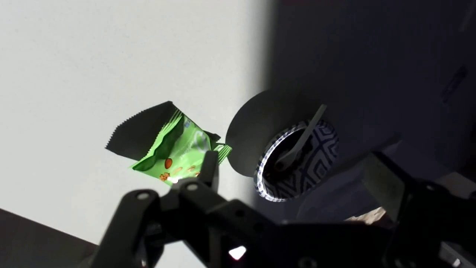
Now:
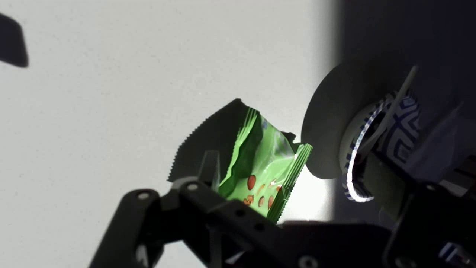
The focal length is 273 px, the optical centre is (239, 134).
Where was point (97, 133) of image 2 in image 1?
[55, 106]
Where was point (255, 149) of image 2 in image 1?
[175, 140]
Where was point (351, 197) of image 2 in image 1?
[261, 195]
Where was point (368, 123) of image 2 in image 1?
[278, 140]
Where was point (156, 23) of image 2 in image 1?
[107, 41]
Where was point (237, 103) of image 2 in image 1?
[169, 104]
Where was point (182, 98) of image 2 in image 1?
[123, 93]
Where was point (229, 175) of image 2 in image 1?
[151, 155]
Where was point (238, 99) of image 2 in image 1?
[170, 101]
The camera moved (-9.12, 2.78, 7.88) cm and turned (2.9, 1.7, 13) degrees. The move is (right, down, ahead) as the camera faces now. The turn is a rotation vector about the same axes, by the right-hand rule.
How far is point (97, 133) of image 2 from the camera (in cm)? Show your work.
In image 1: (55, 106)
Lens distortion: small
With the camera's turn undone = (55, 106) rotated by (-2.9, -1.7, -13) degrees = (43, 163)
Disparity in x = 43 - 97 = -54 px
Pixels from centre = 43 - 239 = -196 px
Depth = (focal length · move right - pixels from centre · move ahead) / disparity = (273 · (-9.12) - (-196) · 7.88) / (-54) = (-2489.76 - (-1544.48)) / (-54) = -945.28 / (-54) = 17.5 cm
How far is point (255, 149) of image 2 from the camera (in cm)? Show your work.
In image 1: (175, 140)
Lens distortion: small
With the camera's turn undone = (175, 140) rotated by (-2.9, -1.7, -13) degrees = (171, 169)
Disparity in x = 171 - 255 = -84 px
Pixels from centre = 171 - 239 = -68 px
Depth = (focal length · move right - pixels from centre · move ahead) / disparity = (273 · (-9.12) - (-68) · 7.88) / (-84) = (-2489.76 - (-535.84)) / (-84) = -1953.92 / (-84) = 23.3 cm
